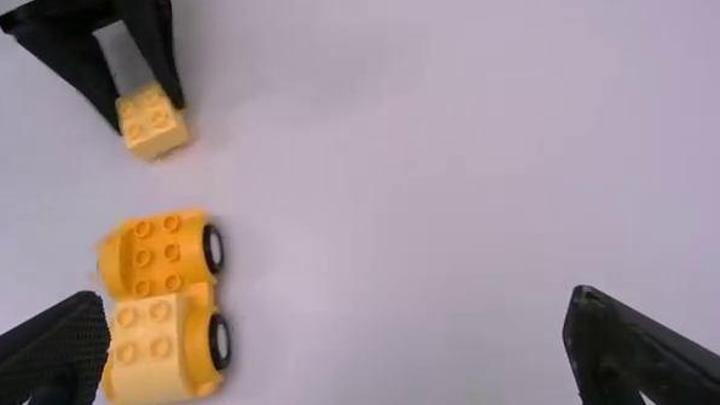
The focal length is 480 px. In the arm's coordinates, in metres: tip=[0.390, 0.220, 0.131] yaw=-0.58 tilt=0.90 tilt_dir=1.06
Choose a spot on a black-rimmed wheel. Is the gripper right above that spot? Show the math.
Black-rimmed wheel: pixel (220, 339)
Where the gripper would land: (363, 349)
Offset right in the picture ≈ -0.071 m
Offset up in the picture ≈ 0.005 m
Picture right, in the arm's axes = (cos(yaw), sin(yaw)) = (cos(-0.58), sin(-0.58)) = (0.836, -0.548)
Picture up, in the arm's axes = (-sin(yaw), cos(yaw)) = (0.548, 0.836)
Move = offset right * picture right + offset up * picture up = -0.071 * (0.836, -0.548) + 0.005 * (0.548, 0.836) = (-0.057, 0.043) m
Target = tip + move = (0.390, 0.220) + (-0.057, 0.043) = (0.333, 0.263) m
Length of the move = sqrt((-0.057)^2 + 0.043^2) = 0.071 m
Lined up (within 0.02 m)? 0.071 >= 0.02, so no
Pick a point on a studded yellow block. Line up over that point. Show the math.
Studded yellow block: pixel (154, 129)
Where the gripper would land: (363, 349)
Offset right in the picture ≈ -0.120 m
Offset up in the picture ≈ 0.120 m
Picture right, in the arm's axes = (cos(yaw), sin(yaw)) = (cos(-0.58), sin(-0.58)) = (0.836, -0.548)
Picture up, in the arm's axes = (-sin(yaw), cos(yaw)) = (0.548, 0.836)
Move = offset right * picture right + offset up * picture up = -0.120 * (0.836, -0.548) + 0.120 * (0.548, 0.836) = (-0.035, 0.166) m
Target = tip + move = (0.390, 0.220) + (-0.035, 0.166) = (0.355, 0.386) m
Length of the move = sqrt((-0.035)^2 + 0.166^2) = 0.170 m
Lined up before the move (within 0.02 m)? 0.170 >= 0.02, so no
